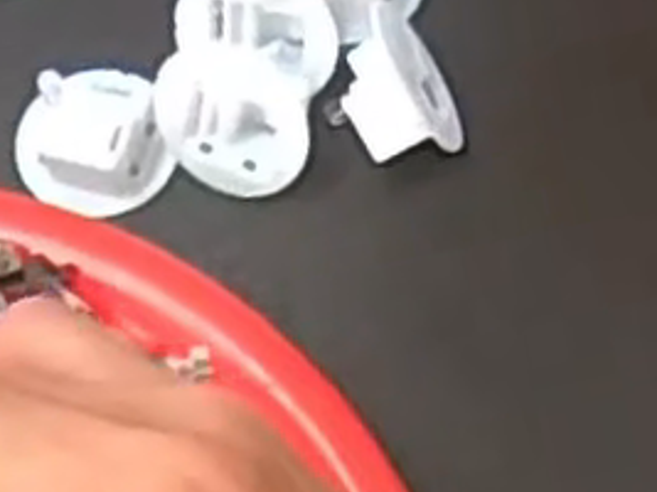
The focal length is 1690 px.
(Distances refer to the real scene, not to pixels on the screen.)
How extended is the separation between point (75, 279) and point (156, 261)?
0.01m

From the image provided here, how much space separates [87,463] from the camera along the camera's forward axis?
0.20m

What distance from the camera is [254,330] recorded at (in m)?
0.31

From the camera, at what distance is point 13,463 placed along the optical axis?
196mm

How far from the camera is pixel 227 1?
343 mm

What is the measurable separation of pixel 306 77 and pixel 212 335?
2.44 inches

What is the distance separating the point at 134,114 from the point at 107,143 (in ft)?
0.03

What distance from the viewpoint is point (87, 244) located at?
318 millimetres

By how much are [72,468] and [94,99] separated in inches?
6.46

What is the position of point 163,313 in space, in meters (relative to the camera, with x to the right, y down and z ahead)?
(-0.030, 0.012, 0.314)

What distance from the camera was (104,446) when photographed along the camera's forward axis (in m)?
0.20

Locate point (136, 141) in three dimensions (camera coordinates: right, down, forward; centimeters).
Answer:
(-3.9, -2.1, 34.7)

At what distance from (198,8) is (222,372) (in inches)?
3.13

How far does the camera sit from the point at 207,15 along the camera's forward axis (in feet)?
1.13

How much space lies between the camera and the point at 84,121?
345 mm

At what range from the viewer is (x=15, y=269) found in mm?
318

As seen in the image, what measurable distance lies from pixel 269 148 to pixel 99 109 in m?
0.04

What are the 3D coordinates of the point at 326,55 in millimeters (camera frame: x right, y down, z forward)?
(0, -39, 344)
